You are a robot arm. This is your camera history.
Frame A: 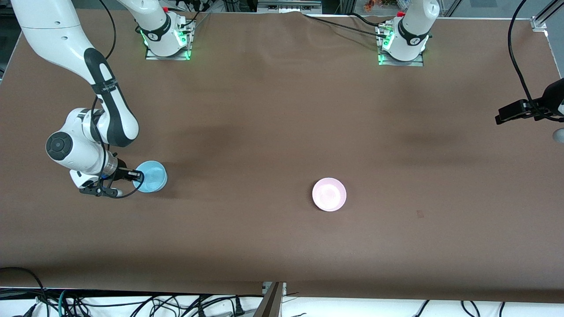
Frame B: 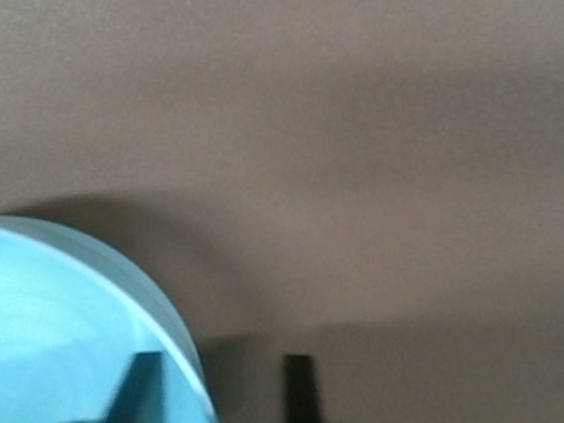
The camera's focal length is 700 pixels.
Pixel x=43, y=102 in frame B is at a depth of 17.1 centimetres.
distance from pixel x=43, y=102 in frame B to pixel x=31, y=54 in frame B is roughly 1.2 centimetres
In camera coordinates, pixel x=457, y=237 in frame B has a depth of 17.9 centimetres.
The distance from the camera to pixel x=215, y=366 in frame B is 18.7 centimetres.
